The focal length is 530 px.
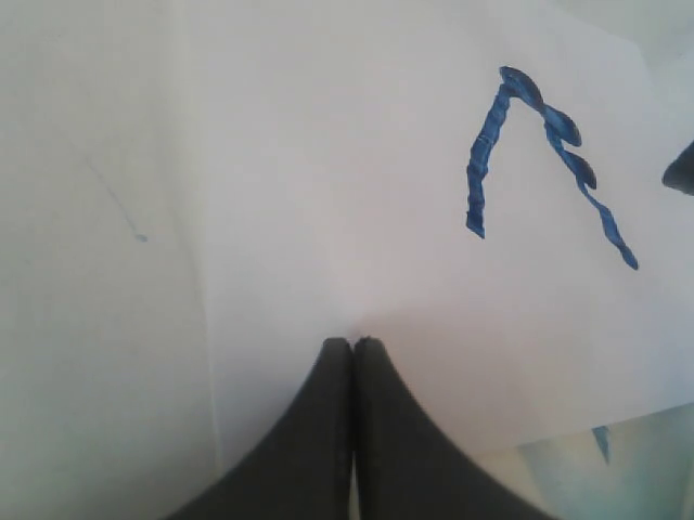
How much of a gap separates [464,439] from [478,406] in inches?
0.42

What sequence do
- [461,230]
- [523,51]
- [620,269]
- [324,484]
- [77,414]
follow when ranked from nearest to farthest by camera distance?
1. [324,484]
2. [77,414]
3. [461,230]
4. [620,269]
5. [523,51]

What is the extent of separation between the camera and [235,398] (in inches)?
4.46

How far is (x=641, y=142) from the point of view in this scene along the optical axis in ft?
0.888

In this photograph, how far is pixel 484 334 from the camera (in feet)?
0.522

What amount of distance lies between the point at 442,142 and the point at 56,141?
0.397ft

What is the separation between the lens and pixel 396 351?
0.140 metres

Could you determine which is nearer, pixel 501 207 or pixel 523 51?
pixel 501 207

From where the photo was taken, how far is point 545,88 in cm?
24.4

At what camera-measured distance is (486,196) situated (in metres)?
0.188

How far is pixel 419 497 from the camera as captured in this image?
0.206 feet

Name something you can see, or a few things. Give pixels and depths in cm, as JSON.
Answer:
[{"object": "paper", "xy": [326, 163], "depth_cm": 15.5}, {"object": "blue triangle", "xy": [485, 163], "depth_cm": 19.6}]

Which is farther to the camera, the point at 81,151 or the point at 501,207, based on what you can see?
the point at 501,207

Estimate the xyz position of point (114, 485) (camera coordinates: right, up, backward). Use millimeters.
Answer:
(-41, -45, -96)

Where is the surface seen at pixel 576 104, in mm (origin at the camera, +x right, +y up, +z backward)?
(108, 61, -252)

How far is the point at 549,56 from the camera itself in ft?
0.850

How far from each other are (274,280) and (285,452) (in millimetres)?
60

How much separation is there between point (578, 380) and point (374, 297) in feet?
0.259
